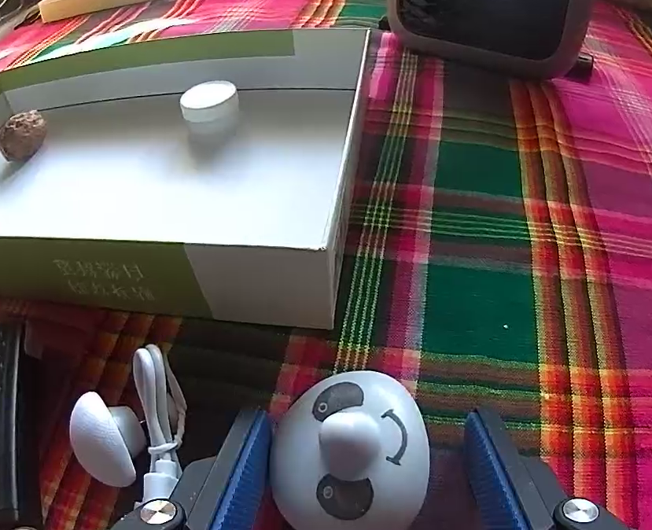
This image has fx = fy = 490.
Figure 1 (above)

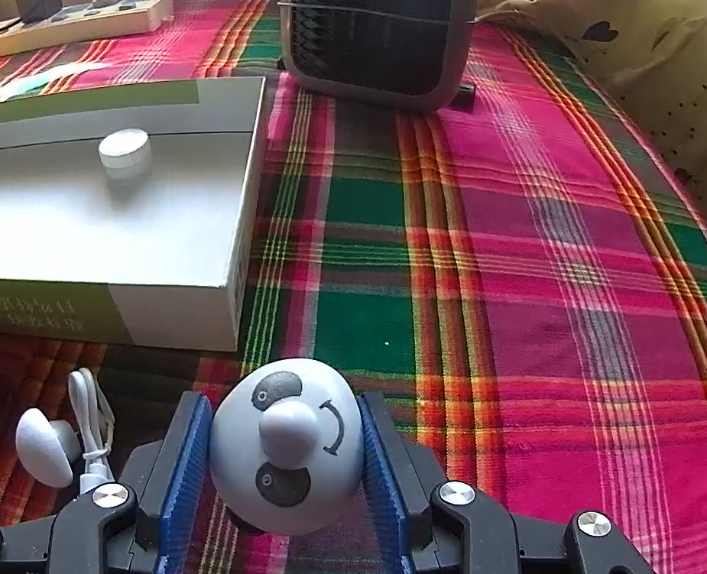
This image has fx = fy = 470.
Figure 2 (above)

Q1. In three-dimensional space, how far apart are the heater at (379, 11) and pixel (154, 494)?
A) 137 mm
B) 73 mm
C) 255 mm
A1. C) 255 mm

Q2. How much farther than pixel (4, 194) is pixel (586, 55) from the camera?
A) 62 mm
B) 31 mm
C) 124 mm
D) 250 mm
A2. D) 250 mm

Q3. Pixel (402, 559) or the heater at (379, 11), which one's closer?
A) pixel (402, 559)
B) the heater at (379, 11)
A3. A) pixel (402, 559)

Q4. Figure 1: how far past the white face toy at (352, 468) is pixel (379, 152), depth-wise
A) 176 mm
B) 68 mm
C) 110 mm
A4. C) 110 mm

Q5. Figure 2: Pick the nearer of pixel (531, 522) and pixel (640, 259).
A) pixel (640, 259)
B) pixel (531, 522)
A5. B) pixel (531, 522)

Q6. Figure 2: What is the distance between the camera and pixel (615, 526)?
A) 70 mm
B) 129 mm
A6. A) 70 mm

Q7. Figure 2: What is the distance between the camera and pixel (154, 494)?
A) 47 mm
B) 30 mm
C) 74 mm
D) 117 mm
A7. C) 74 mm

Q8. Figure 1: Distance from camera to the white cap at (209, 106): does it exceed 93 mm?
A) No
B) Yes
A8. B) Yes

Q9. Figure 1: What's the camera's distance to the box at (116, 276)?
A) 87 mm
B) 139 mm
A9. B) 139 mm

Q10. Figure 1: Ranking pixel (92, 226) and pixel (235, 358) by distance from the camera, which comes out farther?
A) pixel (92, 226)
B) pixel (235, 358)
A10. A) pixel (92, 226)

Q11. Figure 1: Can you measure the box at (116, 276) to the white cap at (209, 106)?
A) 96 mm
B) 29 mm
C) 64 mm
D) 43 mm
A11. A) 96 mm

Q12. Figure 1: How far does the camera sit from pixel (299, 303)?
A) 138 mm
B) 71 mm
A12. A) 138 mm

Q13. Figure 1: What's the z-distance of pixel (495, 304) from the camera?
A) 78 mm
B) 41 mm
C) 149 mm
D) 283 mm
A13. C) 149 mm

